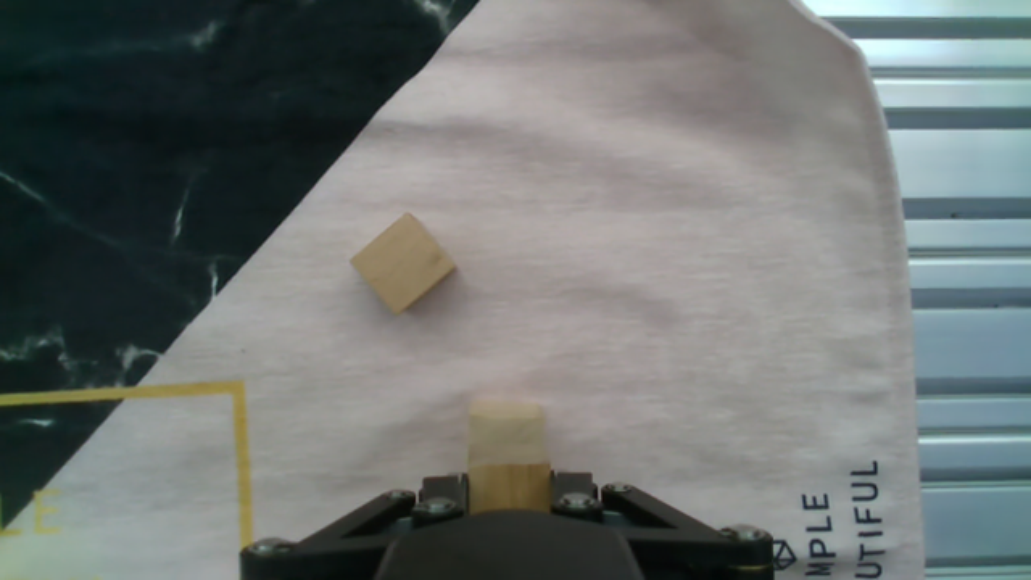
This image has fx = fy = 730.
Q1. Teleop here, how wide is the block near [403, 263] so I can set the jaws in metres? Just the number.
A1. 0.030

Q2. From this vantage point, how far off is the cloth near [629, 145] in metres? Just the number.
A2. 0.316

